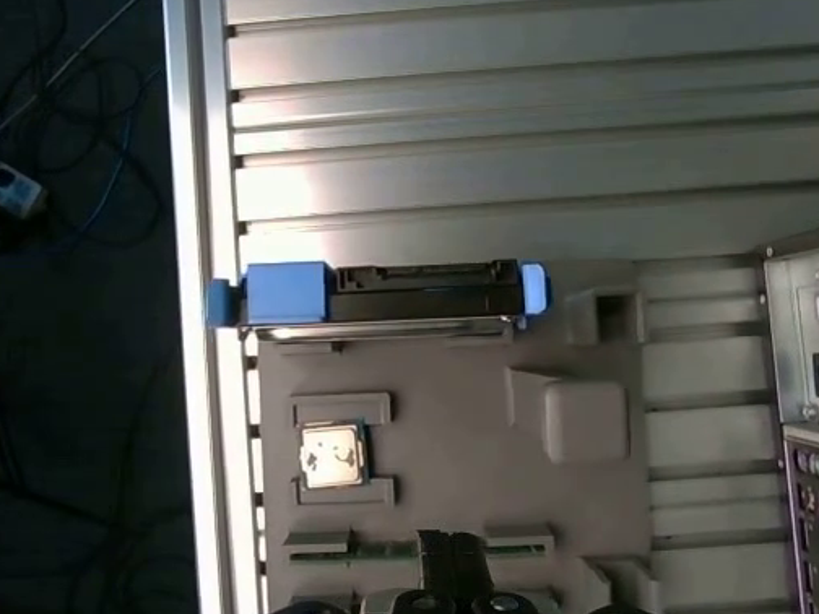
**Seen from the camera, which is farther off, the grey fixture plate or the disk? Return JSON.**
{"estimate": "grey fixture plate"}

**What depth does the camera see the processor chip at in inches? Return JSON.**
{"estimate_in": 14.0}

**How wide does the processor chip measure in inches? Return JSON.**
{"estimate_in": 1.4}

